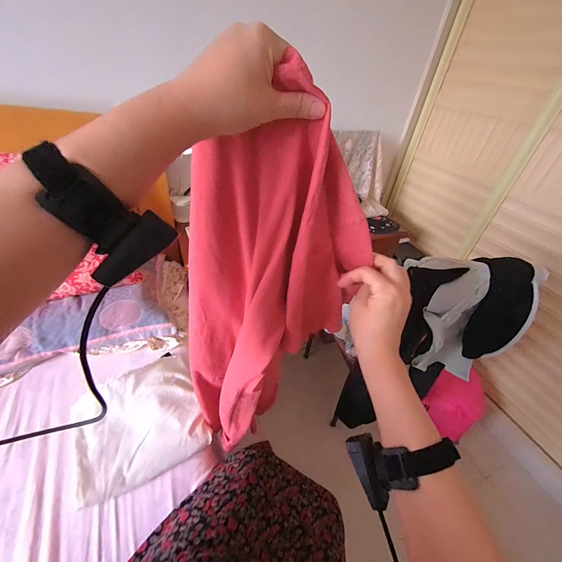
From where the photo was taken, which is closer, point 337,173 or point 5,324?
point 5,324

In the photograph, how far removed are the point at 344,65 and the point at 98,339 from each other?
1415mm

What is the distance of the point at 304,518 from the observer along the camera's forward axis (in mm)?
595

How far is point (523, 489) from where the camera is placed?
1.29 meters

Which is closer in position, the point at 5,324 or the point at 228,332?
the point at 5,324

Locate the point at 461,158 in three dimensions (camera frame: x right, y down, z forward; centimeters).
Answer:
(88.5, -59.8, 132.9)

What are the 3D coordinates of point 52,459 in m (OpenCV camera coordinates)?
(-0.505, 0.395, 0.600)

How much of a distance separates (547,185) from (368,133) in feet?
2.43

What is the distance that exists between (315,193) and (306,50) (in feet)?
3.79

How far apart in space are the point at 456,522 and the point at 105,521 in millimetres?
641

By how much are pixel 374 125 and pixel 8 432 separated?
1.78 m

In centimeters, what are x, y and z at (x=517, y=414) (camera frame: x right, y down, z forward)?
(109.0, 61.5, 125.2)

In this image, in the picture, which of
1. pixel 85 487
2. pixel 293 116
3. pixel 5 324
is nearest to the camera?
pixel 5 324

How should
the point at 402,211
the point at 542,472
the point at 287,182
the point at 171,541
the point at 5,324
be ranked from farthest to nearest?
the point at 402,211 > the point at 542,472 > the point at 171,541 > the point at 287,182 > the point at 5,324

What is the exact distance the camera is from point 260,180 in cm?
29.2

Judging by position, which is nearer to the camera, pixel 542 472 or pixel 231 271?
pixel 231 271

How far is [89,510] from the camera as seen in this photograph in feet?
1.79

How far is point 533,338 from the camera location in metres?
1.17

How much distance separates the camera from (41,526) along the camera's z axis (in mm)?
518

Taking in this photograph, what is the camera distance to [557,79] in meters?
0.95

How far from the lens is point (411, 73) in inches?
51.22

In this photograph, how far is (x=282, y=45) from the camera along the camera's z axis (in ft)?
0.73

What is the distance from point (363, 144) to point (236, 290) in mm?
1238
